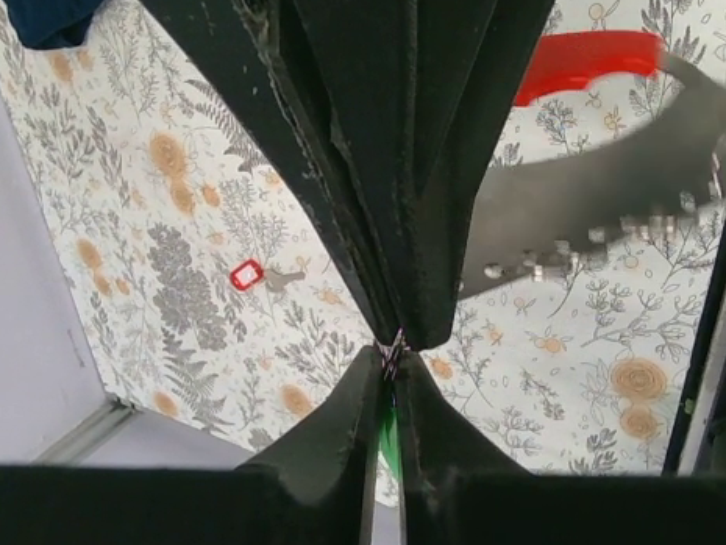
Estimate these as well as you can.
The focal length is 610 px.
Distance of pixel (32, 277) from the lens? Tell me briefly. Measured from the camera, pixel (32, 277) is 76.7 cm away.
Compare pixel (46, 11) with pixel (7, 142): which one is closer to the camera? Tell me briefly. Weighing pixel (46, 11) against pixel (7, 142) for camera distance, the nearer is pixel (46, 11).
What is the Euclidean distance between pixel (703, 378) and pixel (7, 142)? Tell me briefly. Measured in 3D, the distance from pixel (703, 378) to pixel (7, 142) is 73.5 cm.
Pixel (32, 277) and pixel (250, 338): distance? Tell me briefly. Straight-line distance, pixel (32, 277) to pixel (250, 338): 32.3 cm.
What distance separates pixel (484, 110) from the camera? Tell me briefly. From the viewpoint of this photo, pixel (484, 110) is 11.6 cm away.
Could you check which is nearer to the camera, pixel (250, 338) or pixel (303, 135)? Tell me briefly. Of the two, pixel (250, 338) and pixel (303, 135), the one nearest the camera is pixel (303, 135).
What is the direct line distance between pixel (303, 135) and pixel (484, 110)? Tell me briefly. A straight line from pixel (303, 135) to pixel (484, 110) would be 4.4 cm long.
